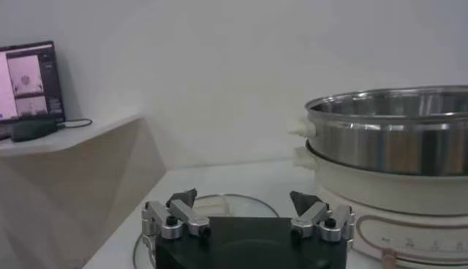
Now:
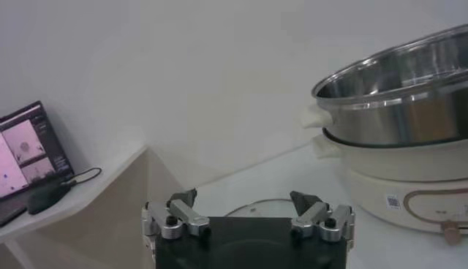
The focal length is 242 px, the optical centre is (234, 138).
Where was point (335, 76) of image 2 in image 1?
[331, 99]
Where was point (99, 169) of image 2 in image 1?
[90, 121]
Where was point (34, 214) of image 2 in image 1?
[16, 141]
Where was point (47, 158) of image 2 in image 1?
[43, 98]
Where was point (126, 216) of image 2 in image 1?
[101, 175]
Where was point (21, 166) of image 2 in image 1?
[16, 97]
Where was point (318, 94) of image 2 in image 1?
[310, 108]
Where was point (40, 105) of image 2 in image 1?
[52, 45]
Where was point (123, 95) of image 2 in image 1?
[135, 60]
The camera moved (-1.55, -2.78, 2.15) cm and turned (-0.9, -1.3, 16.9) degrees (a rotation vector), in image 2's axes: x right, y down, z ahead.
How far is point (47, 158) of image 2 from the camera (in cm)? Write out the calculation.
Match in image 1: (43, 98)
Lens distortion: small
Without the rotation = (43, 98) rotated by (0.9, 1.3, -16.9) degrees = (48, 150)
Parallax in y = 150 - 158 = -8 px, too small to triangulate
Estimated depth: about 79.0 cm
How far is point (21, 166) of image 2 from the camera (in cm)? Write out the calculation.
Match in image 1: (16, 97)
Lens distortion: small
Without the rotation = (16, 97) rotated by (0.9, 1.3, -16.9) degrees = (23, 157)
Parallax in y = 157 - 166 = -9 px, too small to triangulate
Estimated depth: about 80.6 cm
